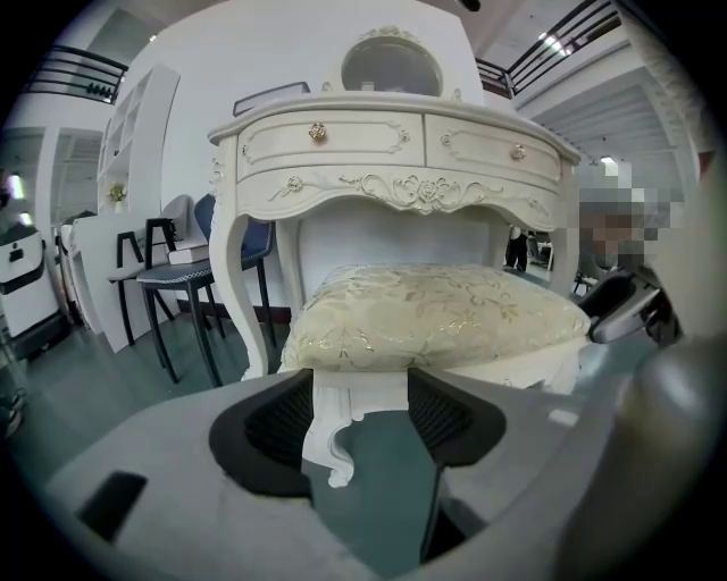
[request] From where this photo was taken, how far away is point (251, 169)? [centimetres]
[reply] 26.8 centimetres
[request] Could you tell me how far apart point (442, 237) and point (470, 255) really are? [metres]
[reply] 0.172 metres
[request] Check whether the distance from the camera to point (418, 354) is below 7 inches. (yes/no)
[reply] yes
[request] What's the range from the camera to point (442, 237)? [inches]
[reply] 27.5 inches
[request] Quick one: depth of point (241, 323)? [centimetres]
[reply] 40.0 centimetres
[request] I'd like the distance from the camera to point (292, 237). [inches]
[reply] 26.9 inches
